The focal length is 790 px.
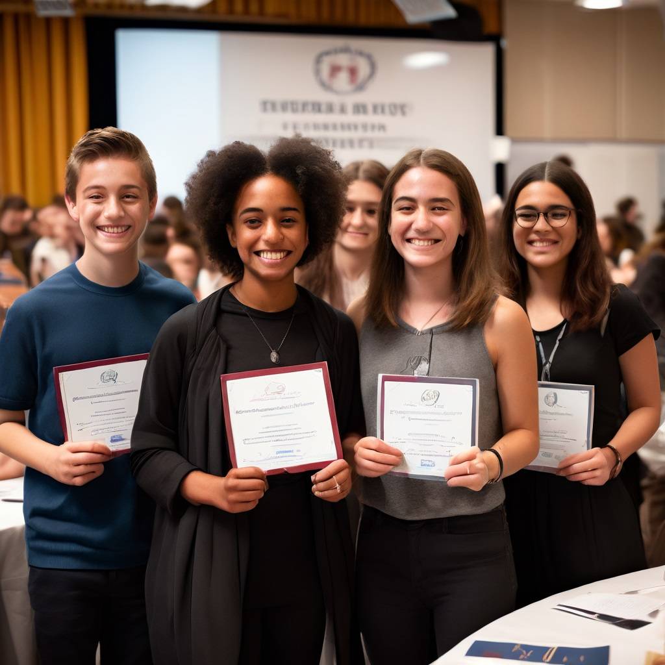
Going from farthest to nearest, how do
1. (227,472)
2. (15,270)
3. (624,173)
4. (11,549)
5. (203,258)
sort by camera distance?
(624,173), (203,258), (15,270), (11,549), (227,472)

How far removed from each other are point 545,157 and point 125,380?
8238 mm

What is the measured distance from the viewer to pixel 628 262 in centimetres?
698

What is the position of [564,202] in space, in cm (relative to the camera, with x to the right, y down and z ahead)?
(65, -37, 223)

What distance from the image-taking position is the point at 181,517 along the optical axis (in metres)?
1.79

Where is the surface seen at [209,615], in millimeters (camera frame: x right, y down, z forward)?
(-269, 619, 1729)

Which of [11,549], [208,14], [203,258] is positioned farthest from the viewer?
[208,14]

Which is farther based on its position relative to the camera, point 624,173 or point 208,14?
point 624,173

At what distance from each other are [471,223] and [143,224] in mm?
831

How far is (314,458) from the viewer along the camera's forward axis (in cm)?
176

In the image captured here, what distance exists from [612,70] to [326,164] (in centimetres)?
869

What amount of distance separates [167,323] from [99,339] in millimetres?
223

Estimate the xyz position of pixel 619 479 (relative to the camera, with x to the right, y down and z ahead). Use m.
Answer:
(0.80, 0.41, 2.20)

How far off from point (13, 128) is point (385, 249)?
22.6 feet

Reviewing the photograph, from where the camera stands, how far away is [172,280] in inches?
86.5

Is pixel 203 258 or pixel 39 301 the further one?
pixel 203 258

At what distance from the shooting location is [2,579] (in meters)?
2.34

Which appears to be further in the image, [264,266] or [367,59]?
[367,59]

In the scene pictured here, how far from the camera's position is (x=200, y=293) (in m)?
5.30

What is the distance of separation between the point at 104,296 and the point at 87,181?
290mm

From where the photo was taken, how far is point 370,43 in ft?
27.3

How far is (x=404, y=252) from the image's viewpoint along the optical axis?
6.26 ft

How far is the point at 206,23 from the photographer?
7.93m
